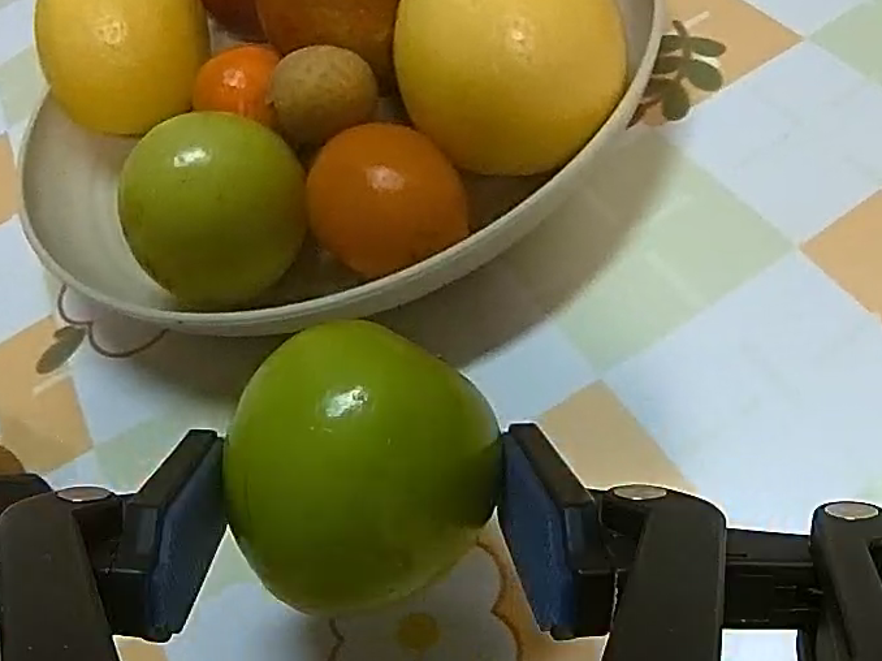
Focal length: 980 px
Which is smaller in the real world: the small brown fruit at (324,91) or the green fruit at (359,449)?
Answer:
the small brown fruit
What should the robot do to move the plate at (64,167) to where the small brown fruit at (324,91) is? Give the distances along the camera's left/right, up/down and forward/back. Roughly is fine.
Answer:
9 cm to the right, 1 cm up and 6 cm back
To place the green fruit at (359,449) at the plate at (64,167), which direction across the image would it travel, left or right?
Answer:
left
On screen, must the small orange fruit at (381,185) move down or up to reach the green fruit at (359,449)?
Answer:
down
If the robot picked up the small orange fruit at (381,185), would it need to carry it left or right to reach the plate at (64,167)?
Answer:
left
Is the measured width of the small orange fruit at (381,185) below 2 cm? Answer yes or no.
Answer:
no
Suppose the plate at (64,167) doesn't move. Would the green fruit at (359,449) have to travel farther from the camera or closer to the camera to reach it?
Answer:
farther
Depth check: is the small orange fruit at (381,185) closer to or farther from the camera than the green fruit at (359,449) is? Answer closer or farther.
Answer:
farther
